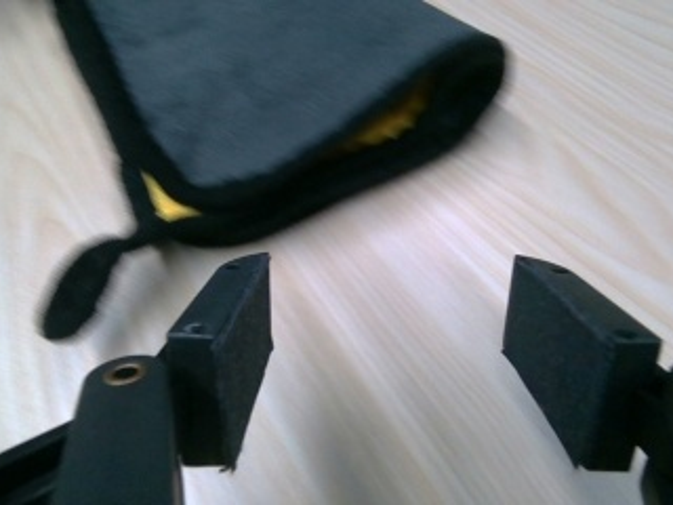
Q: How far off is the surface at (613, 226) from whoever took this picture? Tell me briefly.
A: The camera is separated from the surface at (613, 226) by 16.2 cm.
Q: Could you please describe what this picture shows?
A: A folded dark grey cloth with black edging and a bit of yellow inside lies on a pale wood-grain surface, with two black gripper jaws in front of it.
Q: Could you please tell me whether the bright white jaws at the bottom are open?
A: They're open, but black, not white.
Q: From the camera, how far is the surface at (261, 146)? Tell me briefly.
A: The surface at (261, 146) has a depth from the camera of 17.5 cm.
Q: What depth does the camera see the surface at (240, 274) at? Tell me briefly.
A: The surface at (240, 274) appears at a camera distance of 8.8 cm.
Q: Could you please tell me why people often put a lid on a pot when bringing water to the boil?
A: A lid traps heat, so the water boils sooner.
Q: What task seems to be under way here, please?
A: Possibly picking up or folding a cloth.
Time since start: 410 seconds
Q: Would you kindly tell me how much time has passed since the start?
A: 410 seconds
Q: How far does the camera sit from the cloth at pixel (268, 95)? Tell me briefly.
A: From the viewpoint of this photo, the cloth at pixel (268, 95) is 19.4 cm away.
